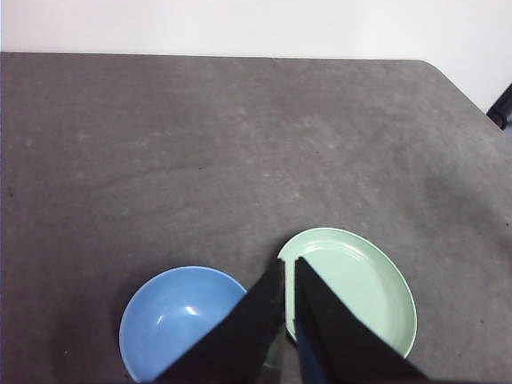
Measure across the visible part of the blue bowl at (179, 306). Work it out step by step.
Real size ≈ 12.7 cm
Edge pixels: (122, 355), (218, 271)
Size in pixels = √((218 − 122)² + (355 − 271)²) = 128 px
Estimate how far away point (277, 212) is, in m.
0.61
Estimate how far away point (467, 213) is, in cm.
76.8
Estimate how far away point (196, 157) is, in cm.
62.6
